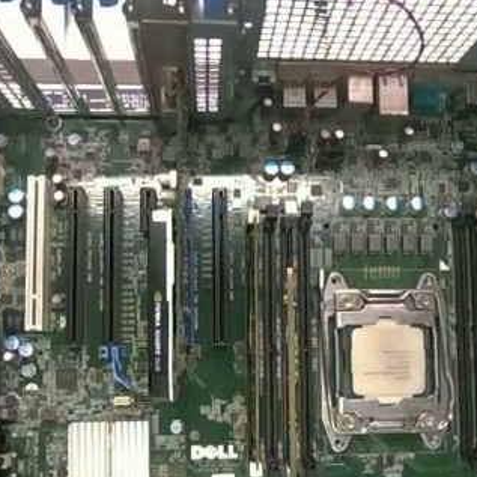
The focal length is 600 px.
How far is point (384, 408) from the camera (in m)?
0.341
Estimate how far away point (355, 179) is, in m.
0.357
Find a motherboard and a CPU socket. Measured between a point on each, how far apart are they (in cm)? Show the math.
Motherboard: at (256, 310), depth ~ 34.3 cm
CPU socket: at (384, 348), depth ~ 34.3 cm
Gap across the image ~ 7.7 cm
Depth gap = 34.3 - 34.3 = 0.0 cm
Distance = sqrt(gap across the image**2 + depth gap**2) = sqrt(7.7**2 + 0.0**2) = 7.7 cm
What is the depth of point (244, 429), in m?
0.340
